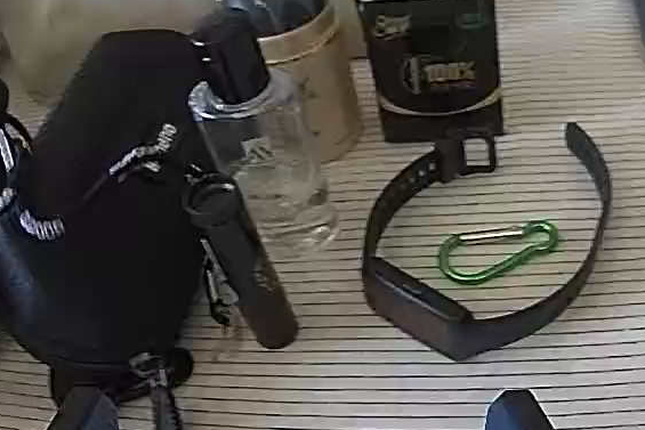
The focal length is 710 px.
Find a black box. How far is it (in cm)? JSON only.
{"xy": [426, 50], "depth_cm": 25.8}
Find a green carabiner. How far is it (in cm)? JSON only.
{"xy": [498, 250], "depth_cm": 25.0}
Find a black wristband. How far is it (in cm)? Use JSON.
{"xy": [413, 292], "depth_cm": 22.1}
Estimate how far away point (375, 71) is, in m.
0.27
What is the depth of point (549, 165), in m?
0.27
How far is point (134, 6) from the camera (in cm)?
32.7
